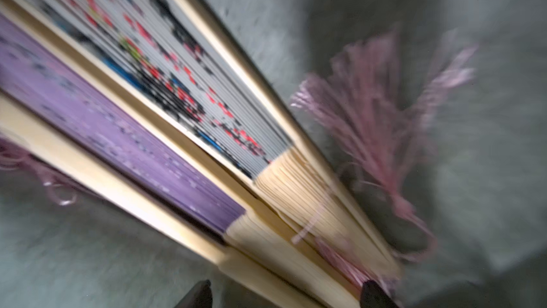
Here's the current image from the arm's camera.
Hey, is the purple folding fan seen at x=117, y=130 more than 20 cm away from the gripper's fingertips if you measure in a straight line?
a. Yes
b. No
b
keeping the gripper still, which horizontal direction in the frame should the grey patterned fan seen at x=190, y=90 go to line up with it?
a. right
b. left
a
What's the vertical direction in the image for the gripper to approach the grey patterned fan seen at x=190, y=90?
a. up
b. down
a
